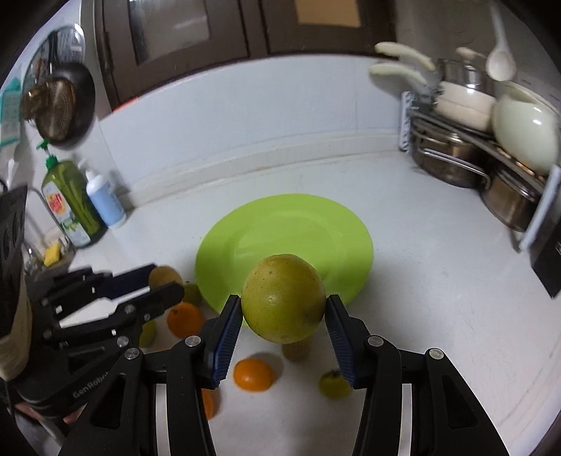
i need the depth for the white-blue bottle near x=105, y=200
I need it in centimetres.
Estimated at 34.5 centimetres.

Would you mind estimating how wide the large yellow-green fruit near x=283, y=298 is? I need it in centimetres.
My estimate is 4.5 centimetres.

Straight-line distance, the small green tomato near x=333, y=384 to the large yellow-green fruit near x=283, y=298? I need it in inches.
approx 3.9 inches

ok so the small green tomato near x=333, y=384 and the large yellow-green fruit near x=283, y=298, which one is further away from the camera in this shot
The small green tomato.

